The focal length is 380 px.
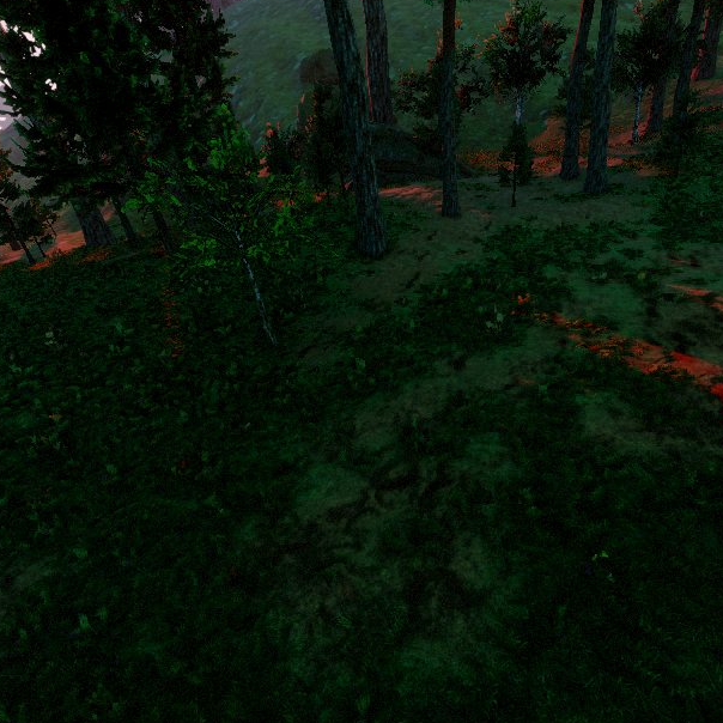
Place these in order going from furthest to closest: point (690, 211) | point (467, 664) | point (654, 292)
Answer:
point (690, 211)
point (654, 292)
point (467, 664)

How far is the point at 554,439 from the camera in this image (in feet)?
20.8

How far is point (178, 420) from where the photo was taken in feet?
29.7

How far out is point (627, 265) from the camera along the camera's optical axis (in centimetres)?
1250

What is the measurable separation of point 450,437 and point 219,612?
175 inches

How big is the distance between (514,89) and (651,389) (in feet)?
142

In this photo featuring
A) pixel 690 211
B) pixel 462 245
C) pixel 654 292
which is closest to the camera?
pixel 654 292

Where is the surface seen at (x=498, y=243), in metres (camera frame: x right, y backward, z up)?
(5.51, -15.58, 4.74)

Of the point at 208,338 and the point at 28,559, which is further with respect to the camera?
the point at 208,338

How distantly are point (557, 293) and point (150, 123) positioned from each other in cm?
1507

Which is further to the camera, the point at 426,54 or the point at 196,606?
the point at 426,54

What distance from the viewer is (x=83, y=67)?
10001mm

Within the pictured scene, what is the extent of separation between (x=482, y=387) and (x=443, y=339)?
2.40 metres

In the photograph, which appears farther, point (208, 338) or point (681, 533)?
point (208, 338)

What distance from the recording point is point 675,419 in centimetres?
618

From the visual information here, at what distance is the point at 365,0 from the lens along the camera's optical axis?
2578cm

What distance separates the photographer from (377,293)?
12909 millimetres

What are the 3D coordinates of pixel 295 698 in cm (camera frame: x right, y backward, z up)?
(-70, -395, -352)

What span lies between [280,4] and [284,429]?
87927 mm

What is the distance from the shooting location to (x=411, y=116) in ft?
132

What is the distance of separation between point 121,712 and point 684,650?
5.77 m

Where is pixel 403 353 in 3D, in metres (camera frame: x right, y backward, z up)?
(1.10, -10.00, 0.19)

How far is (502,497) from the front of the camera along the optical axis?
552 centimetres
